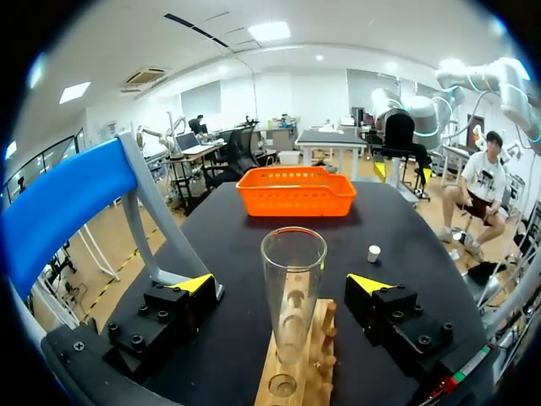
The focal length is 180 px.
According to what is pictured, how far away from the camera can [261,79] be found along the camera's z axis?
4.034 metres

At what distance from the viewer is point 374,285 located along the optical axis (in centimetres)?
8.1

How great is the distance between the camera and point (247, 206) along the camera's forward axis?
1.490 ft

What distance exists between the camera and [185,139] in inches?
74.95

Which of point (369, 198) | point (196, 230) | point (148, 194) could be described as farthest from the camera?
point (369, 198)

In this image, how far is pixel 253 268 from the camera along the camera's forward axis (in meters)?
0.315

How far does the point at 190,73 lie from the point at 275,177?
4.390 metres

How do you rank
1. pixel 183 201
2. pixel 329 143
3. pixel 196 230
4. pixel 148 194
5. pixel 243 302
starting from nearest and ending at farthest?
pixel 148 194, pixel 243 302, pixel 196 230, pixel 329 143, pixel 183 201

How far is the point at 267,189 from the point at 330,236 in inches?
7.00

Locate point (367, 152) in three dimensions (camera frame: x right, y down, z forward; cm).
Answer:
(230.9, -154.5, 412.1)

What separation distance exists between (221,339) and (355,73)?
578.7 centimetres

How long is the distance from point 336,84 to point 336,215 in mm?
5128

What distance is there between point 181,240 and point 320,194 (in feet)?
0.998

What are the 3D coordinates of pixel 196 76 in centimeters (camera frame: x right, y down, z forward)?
(-212.8, -348.9, 328.4)

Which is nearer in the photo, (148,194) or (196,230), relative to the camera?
(148,194)

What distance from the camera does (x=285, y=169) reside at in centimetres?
52.5

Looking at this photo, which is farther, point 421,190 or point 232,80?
point 232,80

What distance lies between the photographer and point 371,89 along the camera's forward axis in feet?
12.333

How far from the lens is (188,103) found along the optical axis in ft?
15.130

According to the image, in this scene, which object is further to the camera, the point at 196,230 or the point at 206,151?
the point at 206,151

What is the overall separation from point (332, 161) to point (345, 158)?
0.471 meters

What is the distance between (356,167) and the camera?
67.42 inches

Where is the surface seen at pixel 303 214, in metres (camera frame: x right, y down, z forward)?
(0.060, 0.007, 0.448)
